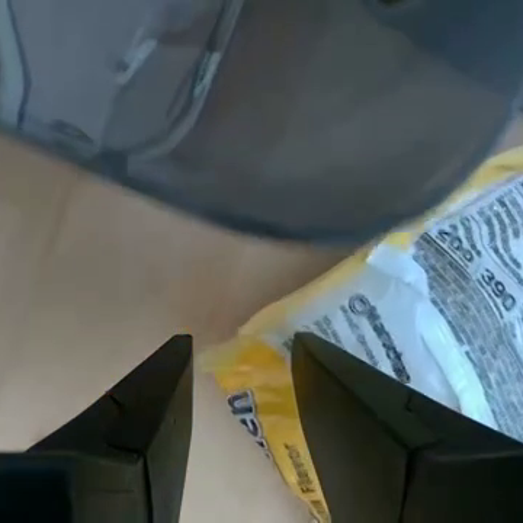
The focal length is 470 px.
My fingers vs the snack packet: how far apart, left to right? 6 centimetres to the right to line up with the snack packet.
